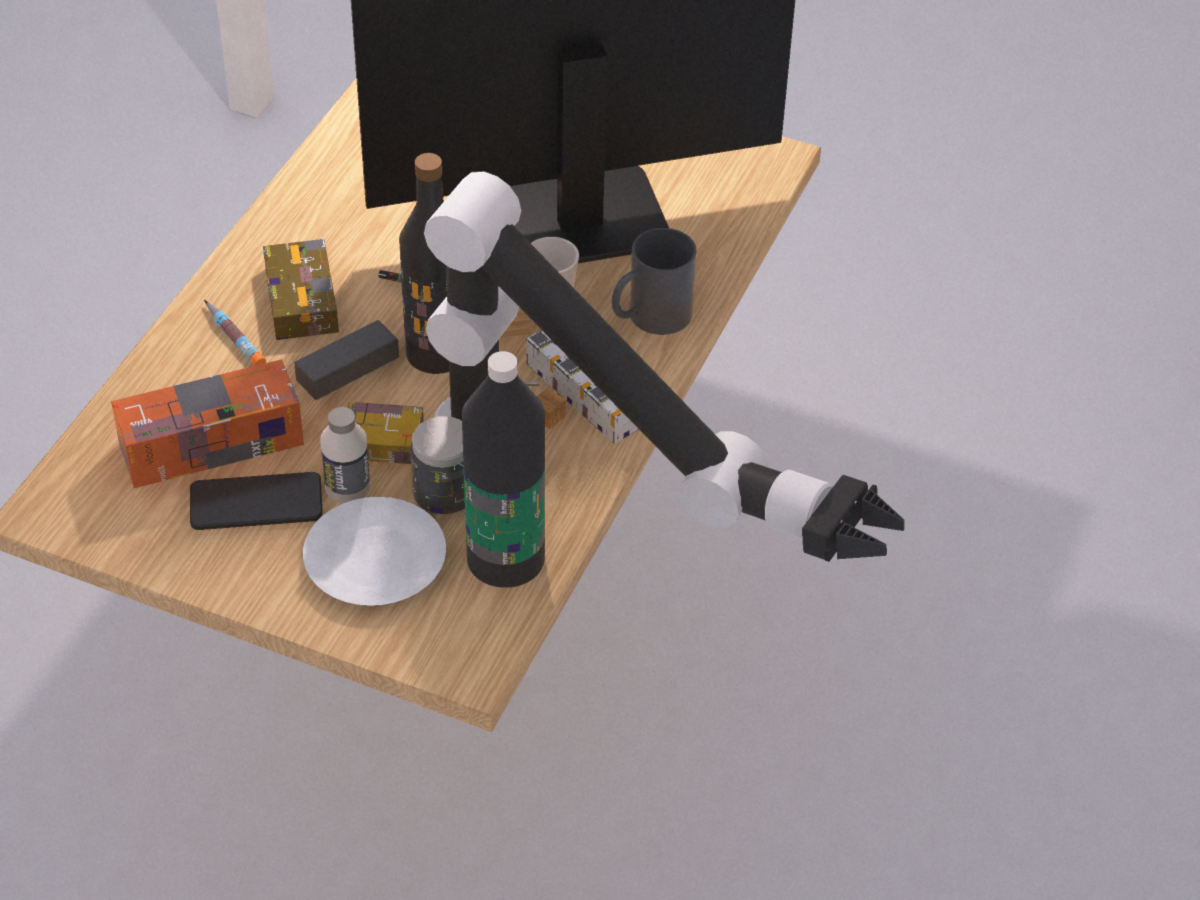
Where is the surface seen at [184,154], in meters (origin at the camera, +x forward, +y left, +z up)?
(4.069, 0.734, 0.522)

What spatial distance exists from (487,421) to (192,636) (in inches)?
43.11

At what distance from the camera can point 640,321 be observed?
2846mm

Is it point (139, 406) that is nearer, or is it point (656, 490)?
point (139, 406)

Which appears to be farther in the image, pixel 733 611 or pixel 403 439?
pixel 733 611

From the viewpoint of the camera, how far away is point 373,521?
2622 mm

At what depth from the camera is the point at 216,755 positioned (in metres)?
3.19

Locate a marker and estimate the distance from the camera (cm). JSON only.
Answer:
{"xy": [236, 335], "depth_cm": 281.2}

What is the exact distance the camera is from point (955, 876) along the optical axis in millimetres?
3081

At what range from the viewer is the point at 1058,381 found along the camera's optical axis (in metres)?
3.72

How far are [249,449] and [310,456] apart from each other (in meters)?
0.07

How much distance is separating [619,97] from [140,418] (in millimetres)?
717

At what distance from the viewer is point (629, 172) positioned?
304.3 centimetres

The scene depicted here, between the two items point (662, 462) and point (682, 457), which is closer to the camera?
point (682, 457)

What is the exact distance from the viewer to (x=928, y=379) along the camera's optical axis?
146.51 inches

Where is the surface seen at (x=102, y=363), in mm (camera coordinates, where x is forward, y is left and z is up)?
(3710, 801, 139)

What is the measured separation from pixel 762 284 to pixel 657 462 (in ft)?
1.47

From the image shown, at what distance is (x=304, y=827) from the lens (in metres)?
3.12
